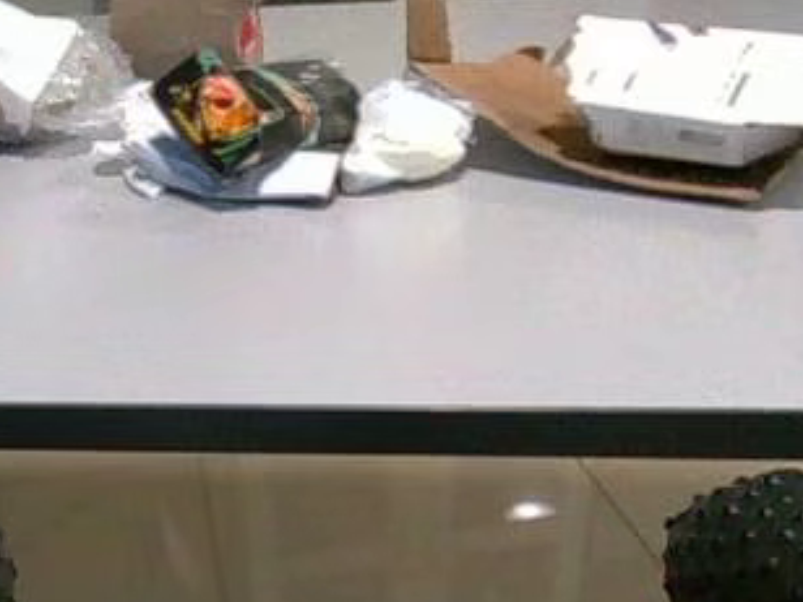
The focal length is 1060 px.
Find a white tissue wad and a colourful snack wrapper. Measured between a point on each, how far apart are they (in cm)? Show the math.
White tissue wad: at (400, 134), depth: about 43.0 cm
Colourful snack wrapper: at (243, 105), depth: about 40.8 cm
Gap in the image plane: about 6.3 cm
Depth gap = 43.0 - 40.8 = 2.2 cm
Distance = sqrt(gap in the image plane^2 + depth gap^2) = sqrt(6.3^2 + 2.2^2) = 6.7 cm
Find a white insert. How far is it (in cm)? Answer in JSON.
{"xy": [681, 76], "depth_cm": 41.1}
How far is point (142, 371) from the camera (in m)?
0.31
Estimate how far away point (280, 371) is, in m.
0.30
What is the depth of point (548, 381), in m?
0.29
